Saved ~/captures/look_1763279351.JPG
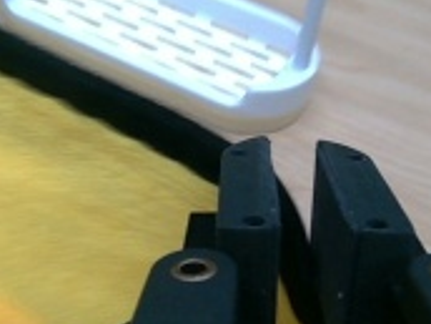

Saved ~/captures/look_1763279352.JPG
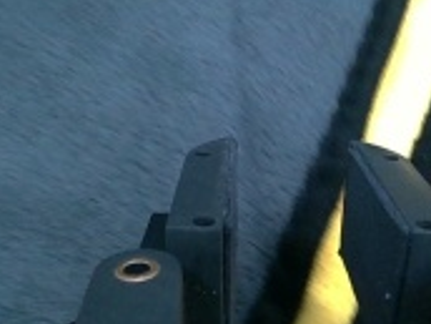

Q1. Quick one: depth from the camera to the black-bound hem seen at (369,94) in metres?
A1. 0.150 meters

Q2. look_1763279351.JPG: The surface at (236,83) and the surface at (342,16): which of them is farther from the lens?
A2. The surface at (342,16)

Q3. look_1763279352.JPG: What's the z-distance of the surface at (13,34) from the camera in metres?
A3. 0.163 meters

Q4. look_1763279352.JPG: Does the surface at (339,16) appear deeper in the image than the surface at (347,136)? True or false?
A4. True

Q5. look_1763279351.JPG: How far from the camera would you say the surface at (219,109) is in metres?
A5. 0.239 meters

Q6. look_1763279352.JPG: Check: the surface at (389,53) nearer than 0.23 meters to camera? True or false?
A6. True

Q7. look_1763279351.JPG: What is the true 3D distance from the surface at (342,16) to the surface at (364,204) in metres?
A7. 0.267 meters

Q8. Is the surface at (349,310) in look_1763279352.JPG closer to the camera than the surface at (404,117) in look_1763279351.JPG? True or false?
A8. True

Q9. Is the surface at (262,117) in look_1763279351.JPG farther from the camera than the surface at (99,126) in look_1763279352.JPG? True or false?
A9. True

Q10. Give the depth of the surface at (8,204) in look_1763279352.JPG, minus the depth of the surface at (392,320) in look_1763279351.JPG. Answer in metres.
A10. 0.056 meters

